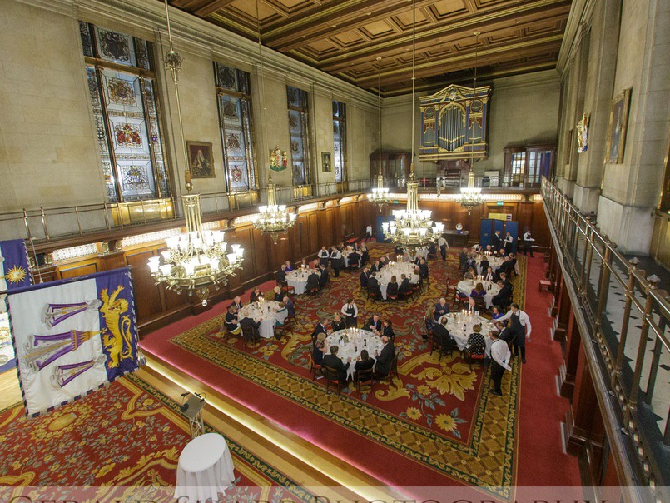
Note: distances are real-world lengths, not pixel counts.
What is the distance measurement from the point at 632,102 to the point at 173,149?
1081cm

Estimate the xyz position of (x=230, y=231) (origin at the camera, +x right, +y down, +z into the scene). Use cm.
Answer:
(-405, -78, 1211)

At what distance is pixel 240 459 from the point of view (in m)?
5.58

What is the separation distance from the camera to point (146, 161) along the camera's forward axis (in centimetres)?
963

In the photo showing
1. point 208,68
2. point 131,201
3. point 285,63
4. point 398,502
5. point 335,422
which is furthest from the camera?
point 285,63

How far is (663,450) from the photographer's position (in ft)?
7.19

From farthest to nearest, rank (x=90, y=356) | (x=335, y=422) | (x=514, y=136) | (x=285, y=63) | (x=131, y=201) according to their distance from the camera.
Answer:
(x=514, y=136) → (x=285, y=63) → (x=131, y=201) → (x=335, y=422) → (x=90, y=356)

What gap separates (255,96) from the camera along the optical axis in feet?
42.5

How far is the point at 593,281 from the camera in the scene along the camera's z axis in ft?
16.6

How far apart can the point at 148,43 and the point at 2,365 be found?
10.1 metres

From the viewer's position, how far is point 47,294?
3560 mm

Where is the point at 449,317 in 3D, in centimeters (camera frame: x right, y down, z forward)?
(281, 164, 845)

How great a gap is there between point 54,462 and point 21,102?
7.61 meters

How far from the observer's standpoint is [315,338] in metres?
7.54

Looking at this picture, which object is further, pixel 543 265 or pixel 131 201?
pixel 543 265

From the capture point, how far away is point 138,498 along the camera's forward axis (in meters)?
4.84

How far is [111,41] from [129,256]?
607 centimetres

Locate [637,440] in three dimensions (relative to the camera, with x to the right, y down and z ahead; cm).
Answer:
(190, 119, 225)

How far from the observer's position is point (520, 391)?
7.02 m

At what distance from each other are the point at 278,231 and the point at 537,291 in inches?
382

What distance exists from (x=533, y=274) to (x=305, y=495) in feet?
42.6

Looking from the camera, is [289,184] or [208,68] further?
[289,184]
